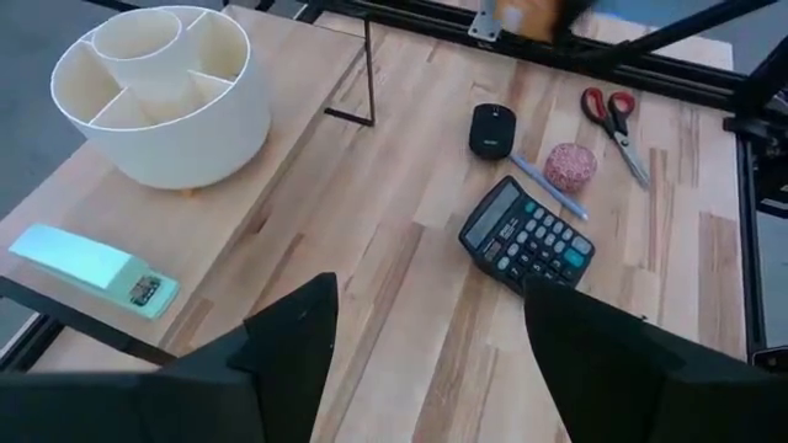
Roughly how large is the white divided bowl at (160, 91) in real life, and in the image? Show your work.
Real size: about 14.0 cm
Edge pixels: (105, 154), (241, 27)
Apparent size = sqrt((241 - 105)^2 + (154 - 27)^2) = 186 px
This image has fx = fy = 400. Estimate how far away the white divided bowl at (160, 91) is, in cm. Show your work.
Distance from the camera = focal length * real size / apparent size = 400 * 14.0 / 186 = 30.1 cm
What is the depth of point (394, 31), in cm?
75.8
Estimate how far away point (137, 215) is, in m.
0.34
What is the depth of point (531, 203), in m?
0.49
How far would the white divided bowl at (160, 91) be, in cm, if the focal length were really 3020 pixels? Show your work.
Distance from the camera = focal length * real size / apparent size = 3020 * 14.0 / 186 = 227.3 cm
